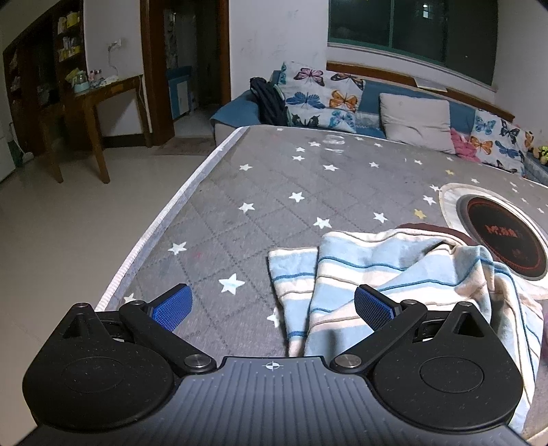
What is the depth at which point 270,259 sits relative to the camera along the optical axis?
0.265 meters

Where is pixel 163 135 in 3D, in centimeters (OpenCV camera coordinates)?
(-110.6, -90.8, 230.7)

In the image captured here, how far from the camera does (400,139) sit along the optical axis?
154.1 centimetres

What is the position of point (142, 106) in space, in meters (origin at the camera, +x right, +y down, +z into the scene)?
(-1.259, -1.152, 2.054)

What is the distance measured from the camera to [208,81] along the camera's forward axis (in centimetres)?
312.1

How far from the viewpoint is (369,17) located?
179.9 centimetres

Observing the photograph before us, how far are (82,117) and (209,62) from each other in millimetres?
1860

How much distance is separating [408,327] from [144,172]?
2152 millimetres

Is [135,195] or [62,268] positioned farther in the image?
[135,195]

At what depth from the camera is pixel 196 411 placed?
0.042 metres

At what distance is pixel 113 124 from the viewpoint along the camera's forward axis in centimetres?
221.0

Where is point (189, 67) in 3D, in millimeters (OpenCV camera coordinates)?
(-1137, -2159, 2881)

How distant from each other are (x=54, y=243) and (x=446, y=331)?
74.46 inches

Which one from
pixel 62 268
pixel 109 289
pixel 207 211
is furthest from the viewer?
pixel 62 268

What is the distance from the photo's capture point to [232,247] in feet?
0.958

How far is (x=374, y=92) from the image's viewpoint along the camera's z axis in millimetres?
1579

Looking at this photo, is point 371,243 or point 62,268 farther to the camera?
point 62,268

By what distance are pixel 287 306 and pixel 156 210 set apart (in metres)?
1.472

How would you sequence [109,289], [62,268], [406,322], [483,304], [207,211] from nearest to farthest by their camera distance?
[406,322]
[483,304]
[109,289]
[207,211]
[62,268]

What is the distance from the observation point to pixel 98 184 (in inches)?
69.58

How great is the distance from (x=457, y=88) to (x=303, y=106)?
1.865 meters

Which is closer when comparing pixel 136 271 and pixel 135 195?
pixel 136 271

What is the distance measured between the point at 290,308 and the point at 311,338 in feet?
0.121
